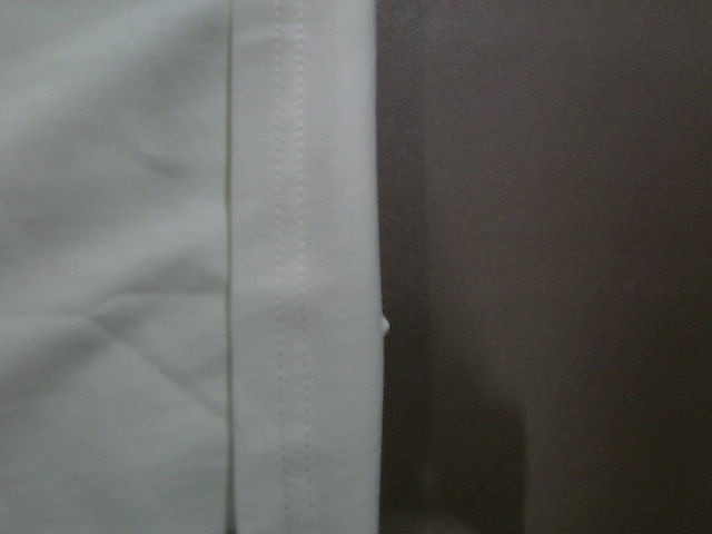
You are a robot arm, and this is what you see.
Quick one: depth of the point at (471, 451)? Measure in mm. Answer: 154 millimetres
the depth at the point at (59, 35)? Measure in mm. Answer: 136 millimetres
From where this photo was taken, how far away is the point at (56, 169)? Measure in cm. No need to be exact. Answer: 13 centimetres
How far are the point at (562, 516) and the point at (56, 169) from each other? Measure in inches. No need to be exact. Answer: 7 inches
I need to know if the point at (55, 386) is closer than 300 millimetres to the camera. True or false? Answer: true
